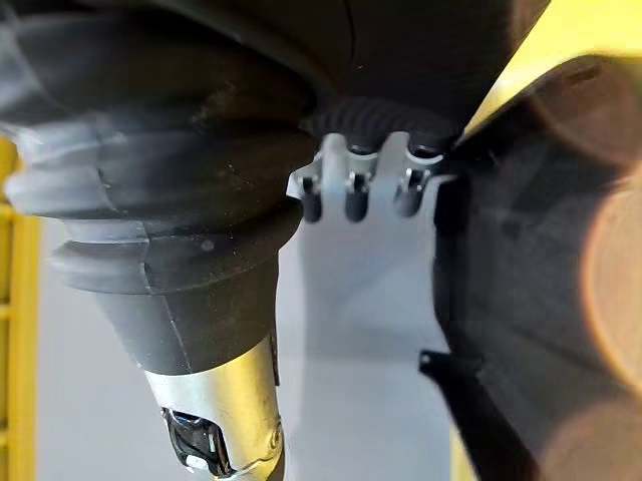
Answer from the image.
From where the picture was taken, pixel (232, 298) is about 6.4 centimetres away.
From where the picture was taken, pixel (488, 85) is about 9.7 centimetres away.
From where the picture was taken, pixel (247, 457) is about 9.1 centimetres away.
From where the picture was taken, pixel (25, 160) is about 6.8 centimetres away.
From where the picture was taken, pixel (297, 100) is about 7.5 centimetres away.
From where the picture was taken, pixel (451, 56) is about 8.2 centimetres away.
